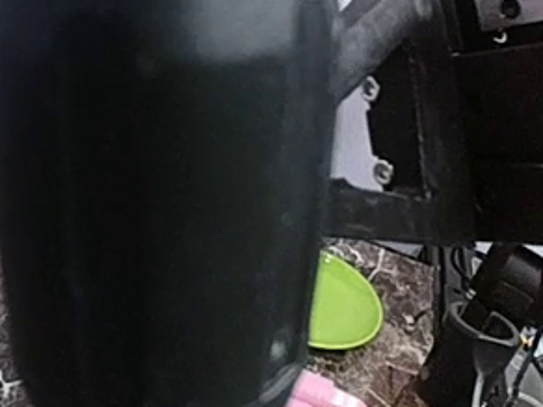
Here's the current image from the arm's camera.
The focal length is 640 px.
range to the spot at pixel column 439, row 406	29.3 centimeters.
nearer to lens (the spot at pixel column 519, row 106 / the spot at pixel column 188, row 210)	The spot at pixel column 188, row 210.
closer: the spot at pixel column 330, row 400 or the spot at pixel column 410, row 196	The spot at pixel column 410, row 196.
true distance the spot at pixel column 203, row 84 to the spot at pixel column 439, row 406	28.3 centimeters.
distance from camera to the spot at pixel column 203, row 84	4.5 centimeters.
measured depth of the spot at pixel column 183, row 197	4.9 centimeters.
